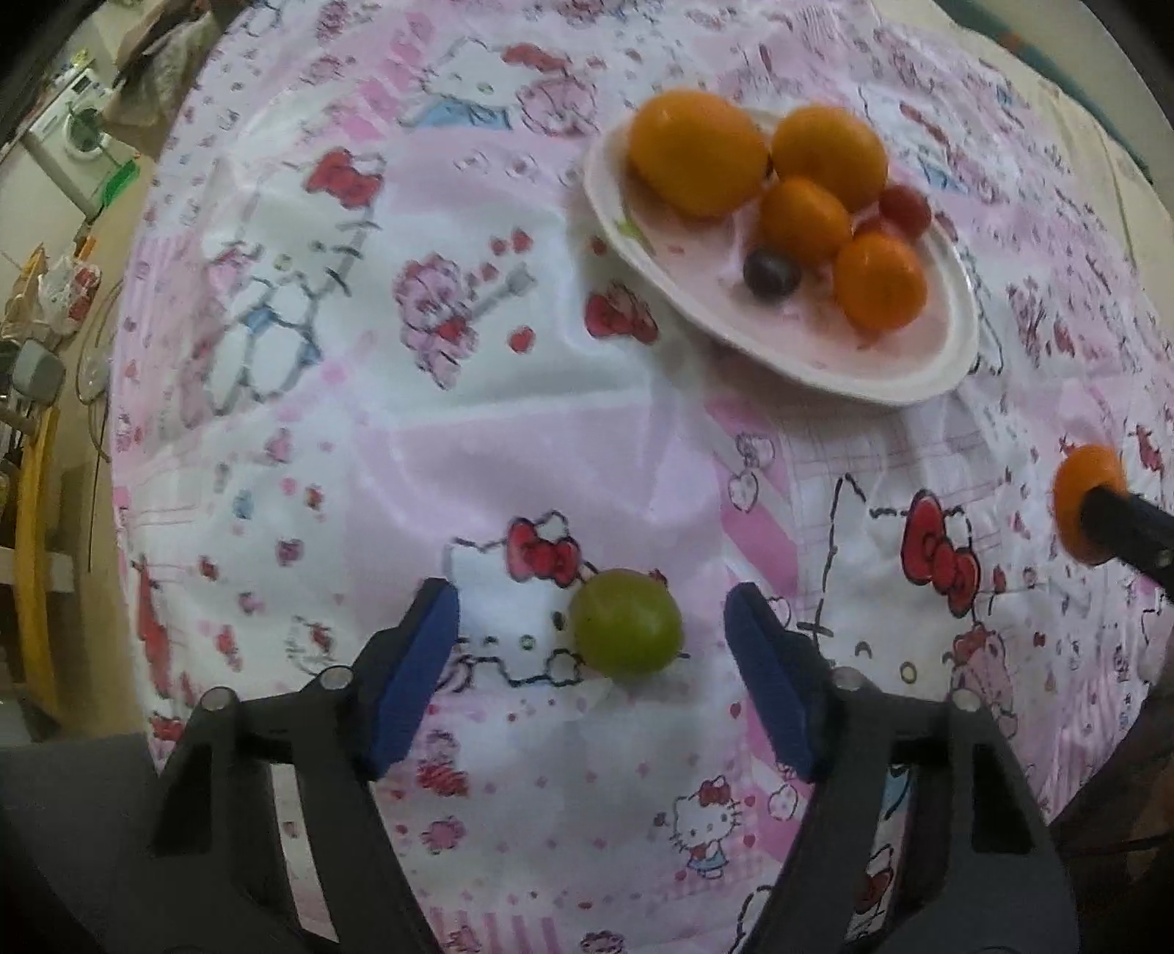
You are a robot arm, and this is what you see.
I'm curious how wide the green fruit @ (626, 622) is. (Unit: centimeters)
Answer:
Something like 3.0 cm.
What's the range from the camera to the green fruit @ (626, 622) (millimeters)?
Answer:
114 mm from the camera.
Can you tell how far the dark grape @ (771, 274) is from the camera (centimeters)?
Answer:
Somewhere near 16.1 cm.
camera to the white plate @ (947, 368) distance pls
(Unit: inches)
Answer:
Estimated at 5.5 in.
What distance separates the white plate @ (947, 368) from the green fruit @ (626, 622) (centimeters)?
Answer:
Around 16.1 cm, point to point.
